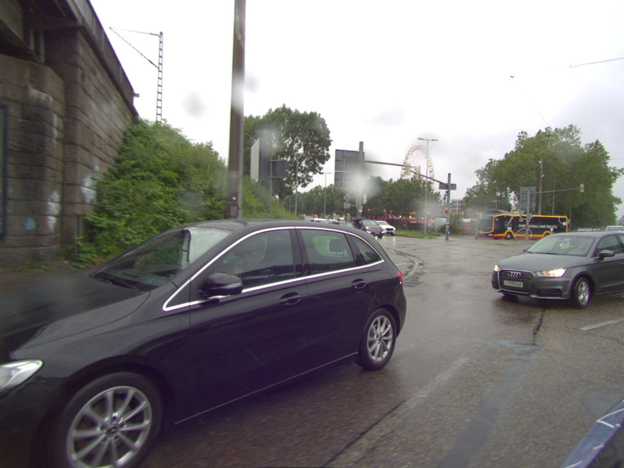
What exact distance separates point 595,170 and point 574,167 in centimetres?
976

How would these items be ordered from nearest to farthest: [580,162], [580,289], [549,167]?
[580,289]
[580,162]
[549,167]

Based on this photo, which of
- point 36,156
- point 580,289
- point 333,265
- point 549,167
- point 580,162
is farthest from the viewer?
point 549,167

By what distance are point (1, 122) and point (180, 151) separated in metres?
6.94

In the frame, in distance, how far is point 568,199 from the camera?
78910mm

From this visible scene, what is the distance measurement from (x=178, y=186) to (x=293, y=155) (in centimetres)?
2717

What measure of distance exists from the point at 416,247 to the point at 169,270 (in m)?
20.7

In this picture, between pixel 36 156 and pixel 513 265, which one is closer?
pixel 513 265

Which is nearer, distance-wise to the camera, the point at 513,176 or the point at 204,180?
the point at 204,180

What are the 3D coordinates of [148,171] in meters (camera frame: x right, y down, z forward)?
(-6.37, -2.34, 14.78)

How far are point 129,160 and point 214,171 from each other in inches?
127

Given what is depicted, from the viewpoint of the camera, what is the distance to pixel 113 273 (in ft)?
12.0

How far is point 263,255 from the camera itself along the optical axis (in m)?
3.60

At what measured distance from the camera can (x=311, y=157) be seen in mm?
43852

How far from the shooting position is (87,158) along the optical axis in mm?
10836

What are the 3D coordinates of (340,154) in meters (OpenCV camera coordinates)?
(1.80, -4.95, 24.99)

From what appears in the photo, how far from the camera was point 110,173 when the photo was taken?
13650 mm

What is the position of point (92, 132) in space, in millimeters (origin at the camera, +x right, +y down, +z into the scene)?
(-6604, -2950, 11375)

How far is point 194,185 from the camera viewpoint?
1433 cm

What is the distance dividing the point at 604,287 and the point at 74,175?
1241 cm

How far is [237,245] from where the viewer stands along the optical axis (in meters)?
2.90

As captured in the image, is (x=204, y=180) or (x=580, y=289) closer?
(x=580, y=289)

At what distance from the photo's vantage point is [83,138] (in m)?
10.4
